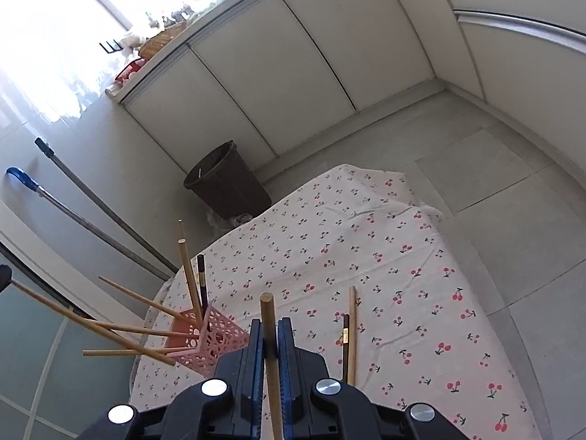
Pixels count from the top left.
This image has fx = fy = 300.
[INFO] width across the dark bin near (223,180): 8.5 inches
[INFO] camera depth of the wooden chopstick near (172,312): 16.2 inches
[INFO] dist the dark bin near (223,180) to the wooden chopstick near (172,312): 29.8 inches
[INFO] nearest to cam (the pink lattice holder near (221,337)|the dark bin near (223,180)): the pink lattice holder
